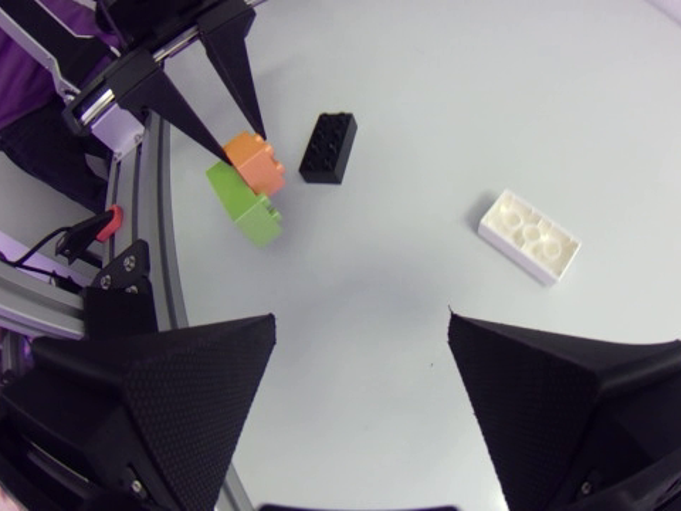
please estimate depth for the black brick at (327, 149)
Answer in mm. Tell me briefly.
Somewhere near 248 millimeters.
Tell me which of point (565, 259) and point (460, 136) sits nearer to the lens. Tell me briefly.
It's point (565, 259).
Do you think point (328, 90) or point (217, 43) is closer to the camera? Tell me briefly.
Looks like point (217, 43).
How far does point (467, 112) lie from the point of view of this shot? Answer in mm. Tell me briefly.
245 millimeters or so.
Which one is less deep in the scene, point (558, 430) or point (322, 359)? Tell me briefly.
Point (558, 430) is nearer the lens.
For the log: distance between point (322, 359) and the black brick at (327, 149)? Answer in mm. Tell me briefly.
Looks like 158 millimeters.
